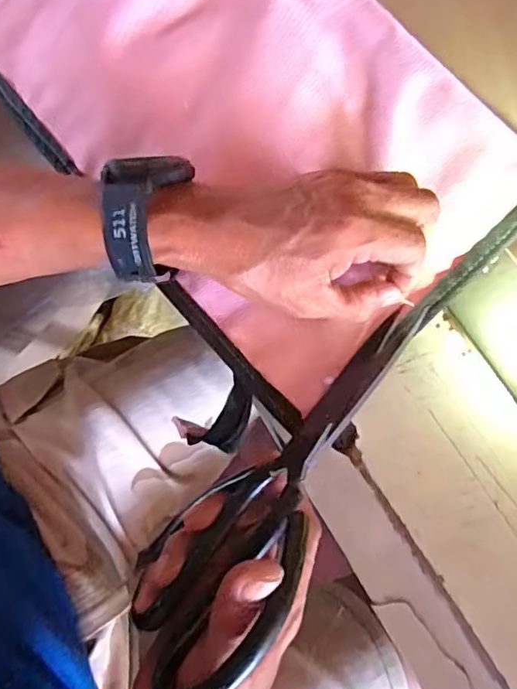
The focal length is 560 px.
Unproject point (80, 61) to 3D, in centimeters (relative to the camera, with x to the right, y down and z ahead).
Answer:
(-11.3, -18.3, 34.6)

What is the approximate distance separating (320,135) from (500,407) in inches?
7.56

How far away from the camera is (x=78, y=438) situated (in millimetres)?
479

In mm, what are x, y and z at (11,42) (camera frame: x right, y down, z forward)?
(-169, -211, 373)

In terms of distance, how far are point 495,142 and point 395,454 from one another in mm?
190

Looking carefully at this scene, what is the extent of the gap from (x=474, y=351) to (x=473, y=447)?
54mm

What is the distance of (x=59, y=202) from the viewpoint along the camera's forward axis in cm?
28.4

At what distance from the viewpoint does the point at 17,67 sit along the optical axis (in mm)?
367

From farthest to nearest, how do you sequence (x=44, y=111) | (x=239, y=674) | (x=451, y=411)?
(x=44, y=111) → (x=451, y=411) → (x=239, y=674)

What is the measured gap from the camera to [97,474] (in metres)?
0.487

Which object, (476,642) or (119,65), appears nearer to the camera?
(476,642)

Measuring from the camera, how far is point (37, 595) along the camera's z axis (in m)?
0.382

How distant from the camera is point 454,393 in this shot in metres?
0.320

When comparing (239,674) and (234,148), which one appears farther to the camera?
(234,148)

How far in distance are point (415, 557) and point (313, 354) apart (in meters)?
0.121

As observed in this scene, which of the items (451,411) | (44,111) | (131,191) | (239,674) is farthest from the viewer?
(44,111)

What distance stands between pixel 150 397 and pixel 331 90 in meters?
0.297

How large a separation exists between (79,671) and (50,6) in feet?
1.433

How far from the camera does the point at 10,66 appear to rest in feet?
1.211

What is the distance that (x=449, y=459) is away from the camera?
1.029ft

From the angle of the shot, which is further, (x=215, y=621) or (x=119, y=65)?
(x=119, y=65)

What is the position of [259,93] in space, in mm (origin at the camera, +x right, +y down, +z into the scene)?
(1, -156, 333)

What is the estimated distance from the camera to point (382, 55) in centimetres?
33.3
